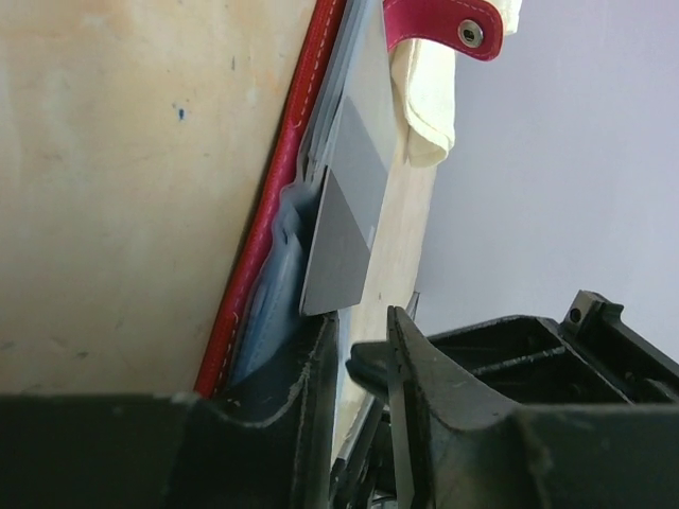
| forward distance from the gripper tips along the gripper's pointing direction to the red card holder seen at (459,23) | 3 inches |
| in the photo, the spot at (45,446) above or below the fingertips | below |
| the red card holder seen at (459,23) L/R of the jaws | right |
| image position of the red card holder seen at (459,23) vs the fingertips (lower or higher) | higher |
